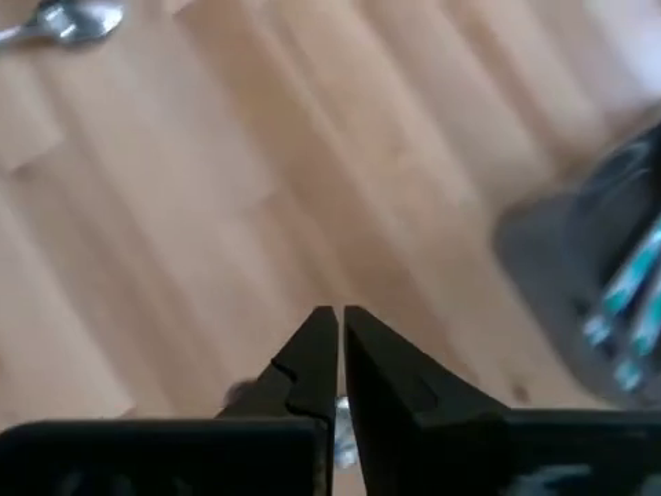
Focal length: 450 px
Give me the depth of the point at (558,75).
10.6 inches
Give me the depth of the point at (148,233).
9.3 inches
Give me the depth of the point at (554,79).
10.6 inches
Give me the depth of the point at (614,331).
9.9 inches
